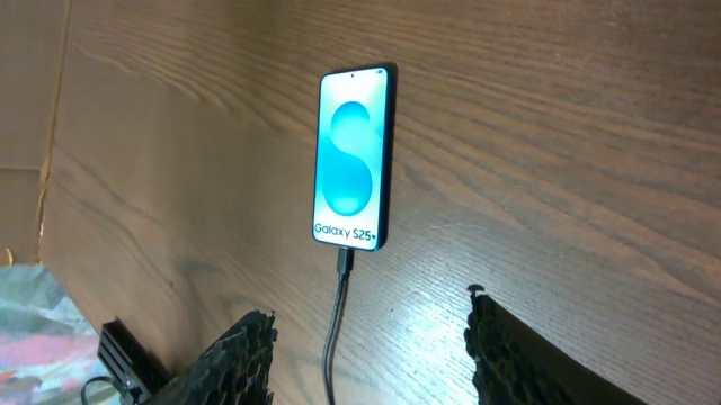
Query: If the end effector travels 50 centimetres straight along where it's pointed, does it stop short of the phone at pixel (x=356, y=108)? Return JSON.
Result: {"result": false}
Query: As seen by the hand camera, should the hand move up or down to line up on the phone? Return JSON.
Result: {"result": "up"}
